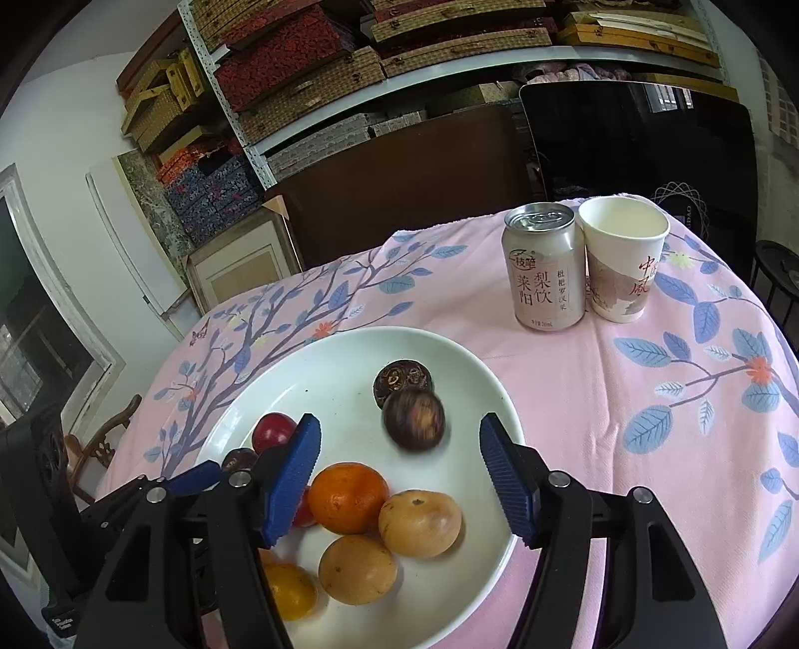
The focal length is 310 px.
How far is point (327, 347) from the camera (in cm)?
27.3
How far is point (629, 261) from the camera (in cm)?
16.1
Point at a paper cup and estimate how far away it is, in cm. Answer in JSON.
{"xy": [614, 262], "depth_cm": 17.0}
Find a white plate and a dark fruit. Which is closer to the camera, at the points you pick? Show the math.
White plate: pixel (325, 379), depth: about 27.1 cm
Dark fruit: pixel (414, 422), depth: about 18.7 cm
Comparison: 18.7 < 27.1
Answer: dark fruit
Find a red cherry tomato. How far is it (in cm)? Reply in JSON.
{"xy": [275, 429], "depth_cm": 20.7}
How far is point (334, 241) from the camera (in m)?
1.060
